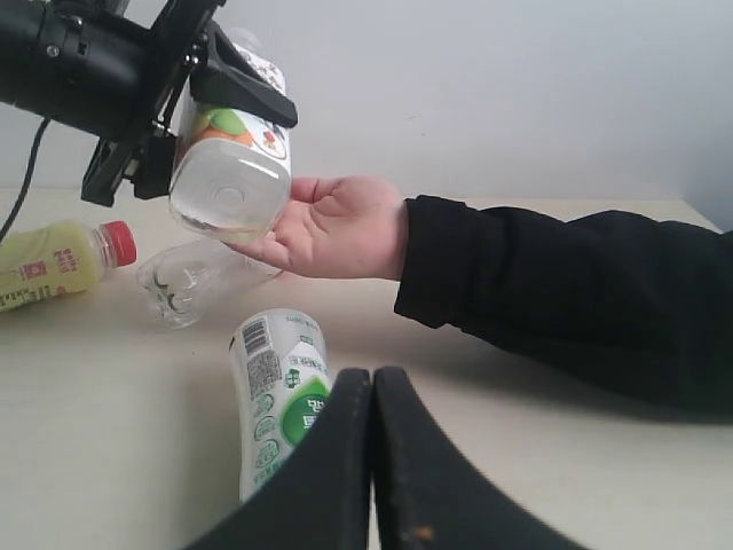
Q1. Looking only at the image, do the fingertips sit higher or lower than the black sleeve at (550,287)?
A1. lower

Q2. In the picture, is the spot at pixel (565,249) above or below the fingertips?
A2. above

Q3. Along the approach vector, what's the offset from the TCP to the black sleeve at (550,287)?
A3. about 206 mm

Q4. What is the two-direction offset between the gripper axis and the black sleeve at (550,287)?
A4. right by 111 mm / down by 62 mm

